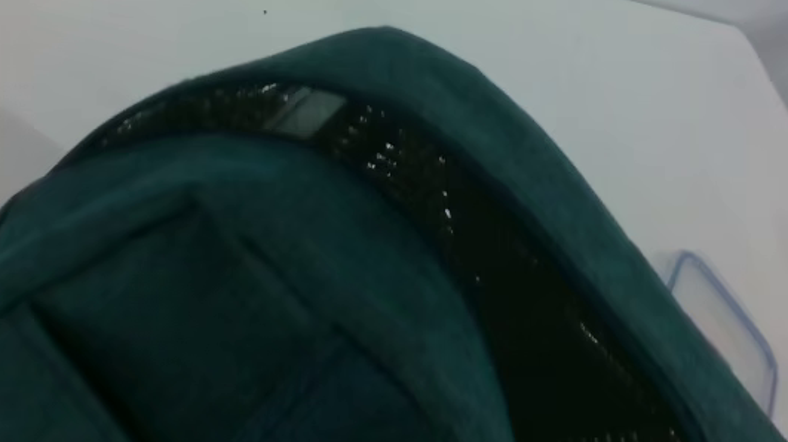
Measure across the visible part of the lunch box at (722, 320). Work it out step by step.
Actual span ≈ 11.1 cm
Edge pixels: (673, 258), (777, 390)
Span in the image = √((777 - 673)² + (390 - 258)²) = 168 px
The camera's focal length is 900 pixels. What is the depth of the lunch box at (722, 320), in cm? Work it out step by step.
Distance from the camera = focal length × actual span / span in the image = 900 × 11.1 / 168 = 59.5 cm
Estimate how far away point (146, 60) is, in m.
0.399
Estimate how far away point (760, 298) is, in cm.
66.2
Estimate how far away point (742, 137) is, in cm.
77.5
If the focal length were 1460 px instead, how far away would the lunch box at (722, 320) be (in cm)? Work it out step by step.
Distance from the camera = focal length × actual span / span in the image = 1460 × 11.1 / 168 = 96.5 cm
